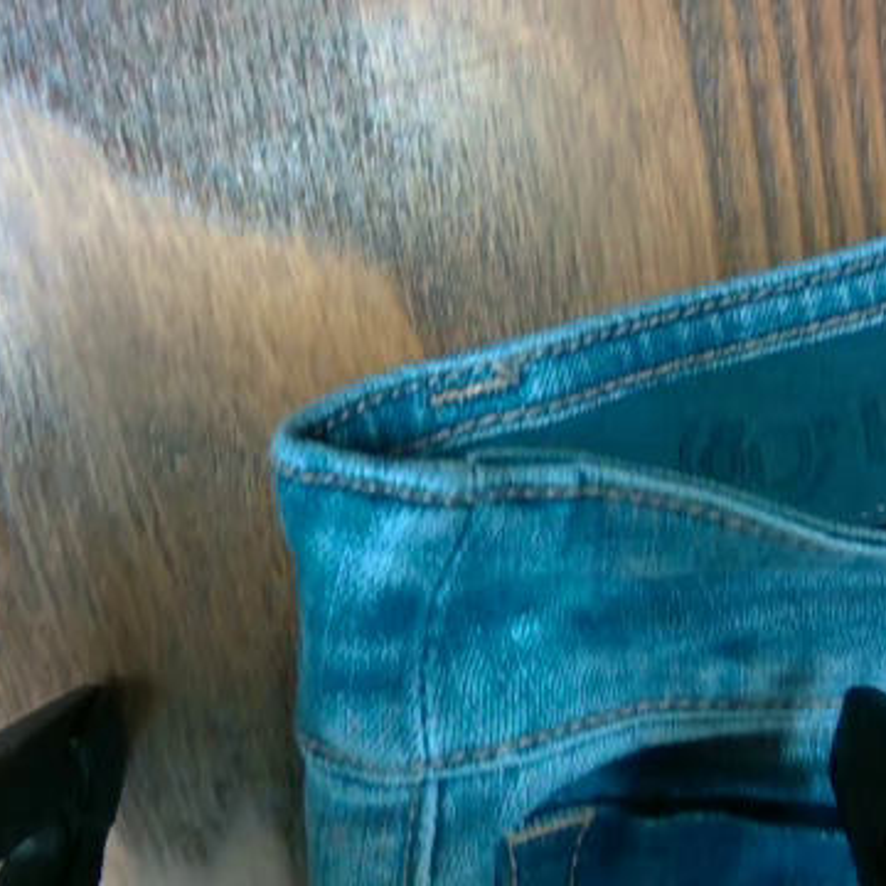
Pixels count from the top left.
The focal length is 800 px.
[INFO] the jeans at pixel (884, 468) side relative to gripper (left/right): right
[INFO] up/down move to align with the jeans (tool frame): up: 2 cm
